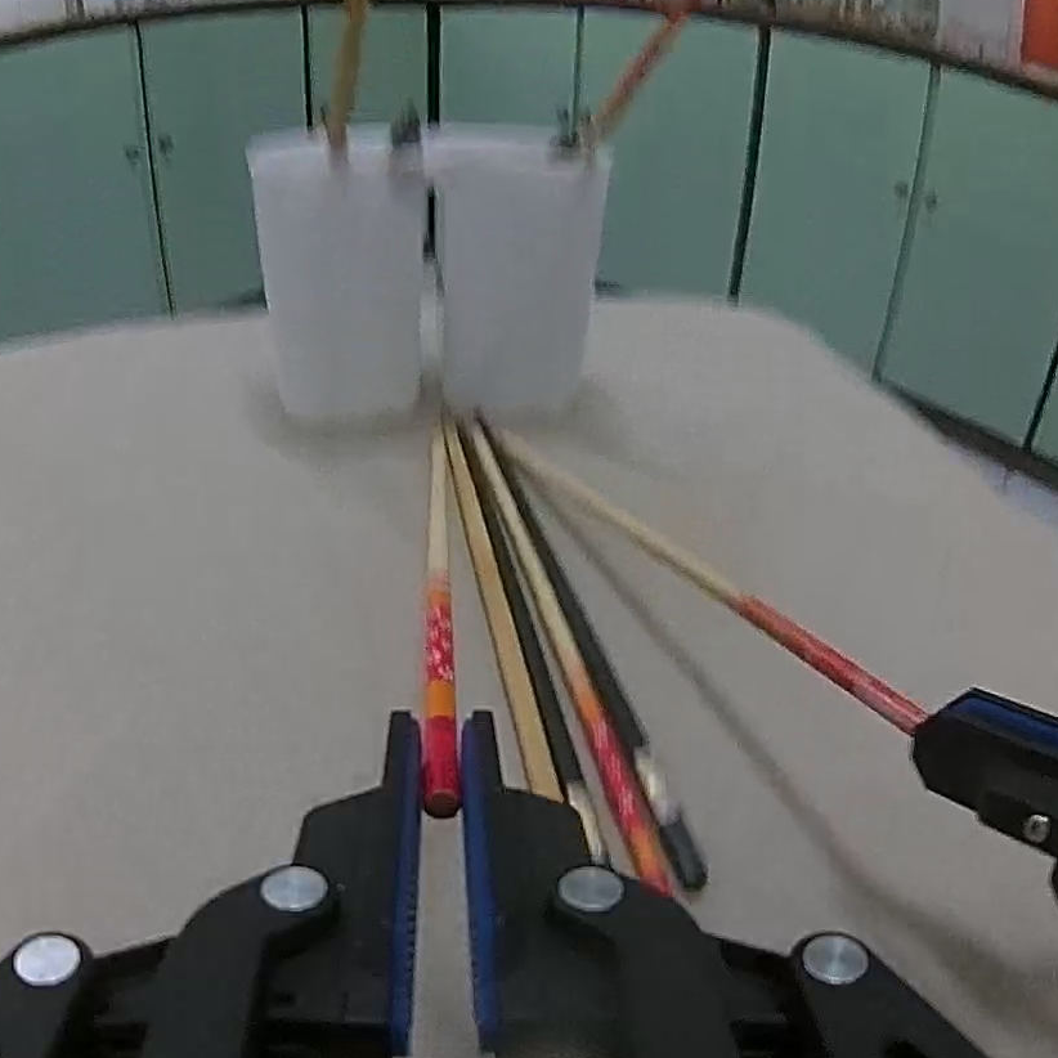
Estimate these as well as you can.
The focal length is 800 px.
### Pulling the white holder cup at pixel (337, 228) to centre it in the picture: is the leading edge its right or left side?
right

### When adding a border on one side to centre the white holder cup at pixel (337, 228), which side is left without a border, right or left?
right

